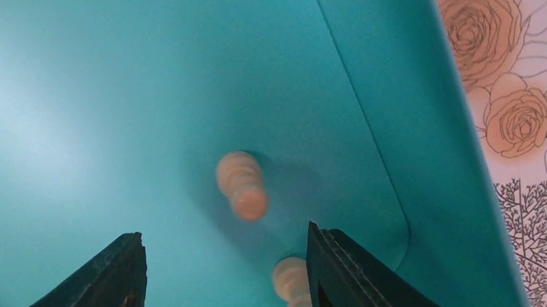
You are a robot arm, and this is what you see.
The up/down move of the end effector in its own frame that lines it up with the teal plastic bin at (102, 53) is 0.045 m up.
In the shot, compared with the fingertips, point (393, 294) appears lower.
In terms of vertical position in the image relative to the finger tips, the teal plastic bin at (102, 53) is further up.
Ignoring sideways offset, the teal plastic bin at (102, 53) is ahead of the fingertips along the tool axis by 0.038 m.
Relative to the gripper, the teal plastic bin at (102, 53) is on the left.
